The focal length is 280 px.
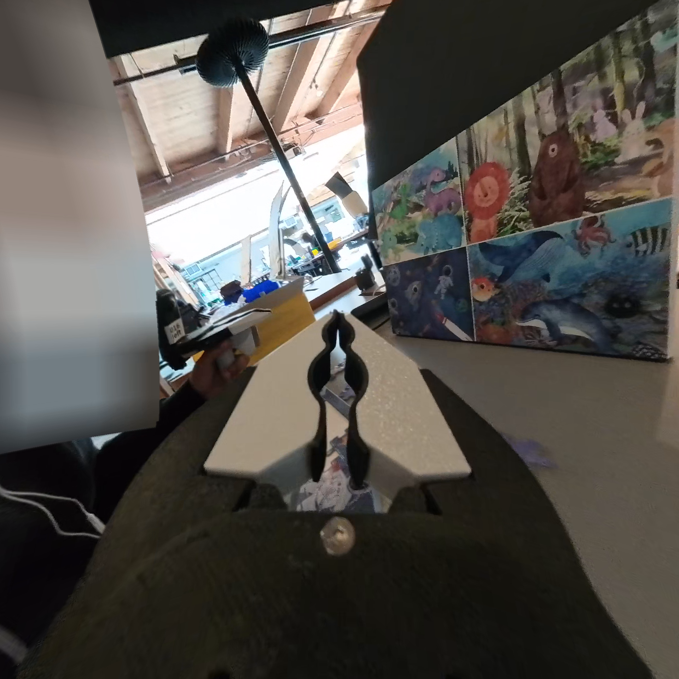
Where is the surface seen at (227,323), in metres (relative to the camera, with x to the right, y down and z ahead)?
(-0.171, -0.025, 0.437)

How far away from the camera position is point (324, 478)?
257 mm

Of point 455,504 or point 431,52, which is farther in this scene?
point 431,52

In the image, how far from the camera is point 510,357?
0.285 m

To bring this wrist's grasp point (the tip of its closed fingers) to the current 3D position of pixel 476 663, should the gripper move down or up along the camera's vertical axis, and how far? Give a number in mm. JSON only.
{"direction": "down", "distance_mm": 57}

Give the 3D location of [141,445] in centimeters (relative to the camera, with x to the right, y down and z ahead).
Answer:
(-29.4, 15.7, 42.3)

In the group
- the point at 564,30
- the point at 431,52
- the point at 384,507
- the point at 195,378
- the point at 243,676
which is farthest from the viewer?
the point at 195,378

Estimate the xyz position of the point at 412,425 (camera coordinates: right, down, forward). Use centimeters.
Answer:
(1.9, 2.3, 7.5)

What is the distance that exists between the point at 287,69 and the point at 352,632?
20.707 ft

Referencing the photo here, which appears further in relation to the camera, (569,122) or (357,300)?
(357,300)

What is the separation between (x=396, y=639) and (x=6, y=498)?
14.85 inches

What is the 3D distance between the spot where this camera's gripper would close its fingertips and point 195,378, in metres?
0.362

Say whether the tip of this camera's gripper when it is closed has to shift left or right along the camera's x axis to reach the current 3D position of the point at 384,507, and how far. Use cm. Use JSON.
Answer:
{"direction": "right", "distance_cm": 3.2}

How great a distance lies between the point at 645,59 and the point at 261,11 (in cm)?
280.0

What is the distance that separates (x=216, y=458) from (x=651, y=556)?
188mm

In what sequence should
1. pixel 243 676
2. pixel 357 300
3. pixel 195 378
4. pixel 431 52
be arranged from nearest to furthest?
1. pixel 243 676
2. pixel 431 52
3. pixel 195 378
4. pixel 357 300

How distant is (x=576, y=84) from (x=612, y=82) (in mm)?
23

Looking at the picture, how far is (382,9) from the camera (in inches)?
141.09

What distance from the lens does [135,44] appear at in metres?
1.733

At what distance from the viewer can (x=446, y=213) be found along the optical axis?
1.056 feet

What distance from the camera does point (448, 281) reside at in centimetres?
34.4

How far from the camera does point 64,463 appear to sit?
320mm

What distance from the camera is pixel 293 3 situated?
6.566ft

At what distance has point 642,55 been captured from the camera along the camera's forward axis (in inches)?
6.85

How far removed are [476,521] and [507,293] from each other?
0.282 metres

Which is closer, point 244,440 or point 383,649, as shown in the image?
point 383,649

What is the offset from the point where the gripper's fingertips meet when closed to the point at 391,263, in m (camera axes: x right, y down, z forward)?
(0.077, -0.098, 0.270)
